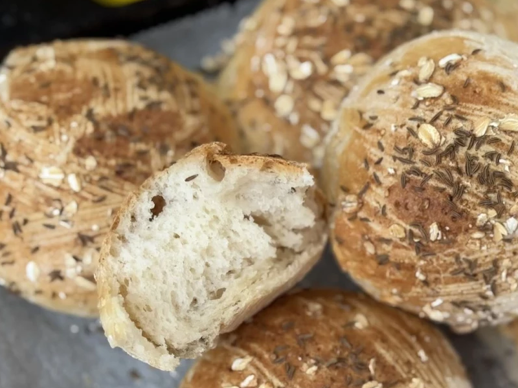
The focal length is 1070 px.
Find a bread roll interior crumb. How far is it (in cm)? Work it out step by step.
Location: (208, 248)
Edges: (107, 334), (304, 167)
Span in the image = sqrt((304 - 107)^2 + (334 - 167)^2) = 258 px
Actual span: about 8.3 cm
Distance from the camera = focal length * actual span / span in the image = 1070 * 8.3 / 258 = 34.4 cm
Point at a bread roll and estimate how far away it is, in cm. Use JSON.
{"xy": [470, 180], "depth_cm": 34.6}
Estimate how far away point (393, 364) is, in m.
0.374
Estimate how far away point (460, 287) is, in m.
0.361
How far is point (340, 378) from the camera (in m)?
0.364
